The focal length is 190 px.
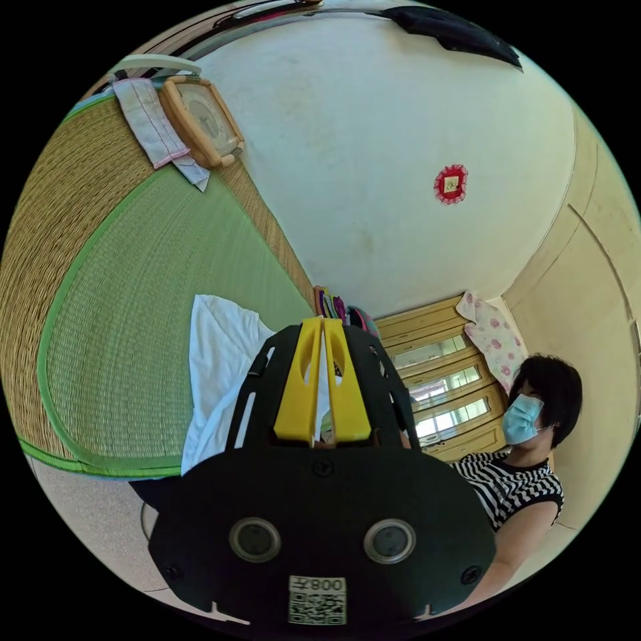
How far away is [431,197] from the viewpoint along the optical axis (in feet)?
3.52

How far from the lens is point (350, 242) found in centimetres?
142.4

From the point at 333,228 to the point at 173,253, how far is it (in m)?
1.18

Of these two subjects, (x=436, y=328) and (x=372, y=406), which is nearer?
(x=372, y=406)

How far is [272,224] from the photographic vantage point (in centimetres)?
105.4

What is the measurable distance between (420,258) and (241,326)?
71.46 inches

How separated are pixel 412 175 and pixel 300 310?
1215mm

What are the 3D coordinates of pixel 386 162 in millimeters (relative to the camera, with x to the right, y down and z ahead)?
(392, -1005, 844)

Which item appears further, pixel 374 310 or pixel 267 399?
pixel 374 310

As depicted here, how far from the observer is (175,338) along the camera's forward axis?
309mm

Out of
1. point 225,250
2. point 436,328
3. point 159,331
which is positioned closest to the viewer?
point 159,331

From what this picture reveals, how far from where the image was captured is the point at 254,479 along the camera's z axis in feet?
0.14

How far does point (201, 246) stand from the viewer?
436mm

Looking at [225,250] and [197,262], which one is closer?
[197,262]

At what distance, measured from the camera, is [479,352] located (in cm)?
200.4

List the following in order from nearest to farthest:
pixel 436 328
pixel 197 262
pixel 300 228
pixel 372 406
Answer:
pixel 372 406 < pixel 197 262 < pixel 300 228 < pixel 436 328

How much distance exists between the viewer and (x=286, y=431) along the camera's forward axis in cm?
6.1

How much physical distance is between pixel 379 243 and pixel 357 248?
197 millimetres

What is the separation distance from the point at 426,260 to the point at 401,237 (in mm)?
506

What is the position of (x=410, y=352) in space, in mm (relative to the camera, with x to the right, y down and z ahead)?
(1190, 357, 2375)

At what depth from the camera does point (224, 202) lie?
566mm

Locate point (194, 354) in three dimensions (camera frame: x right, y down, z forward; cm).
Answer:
(-27.6, 6.1, 34.3)

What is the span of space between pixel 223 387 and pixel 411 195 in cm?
154.5
